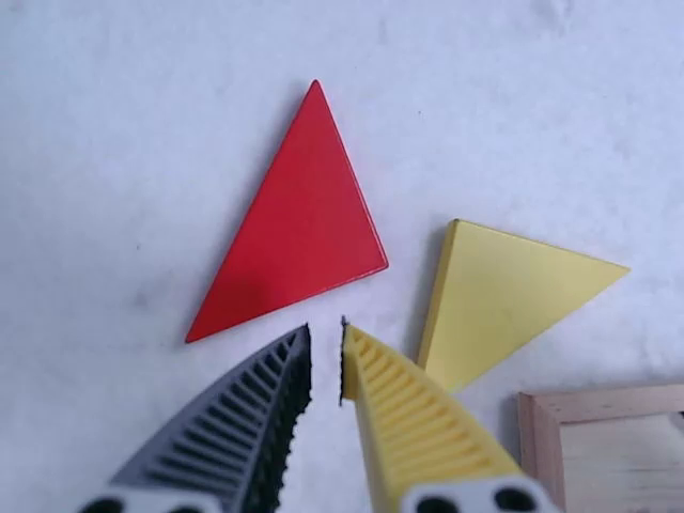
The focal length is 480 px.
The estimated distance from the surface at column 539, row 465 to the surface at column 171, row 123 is 16.2 cm.
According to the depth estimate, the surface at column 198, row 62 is 15.9 cm from the camera.
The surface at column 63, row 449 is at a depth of 14.1 cm.
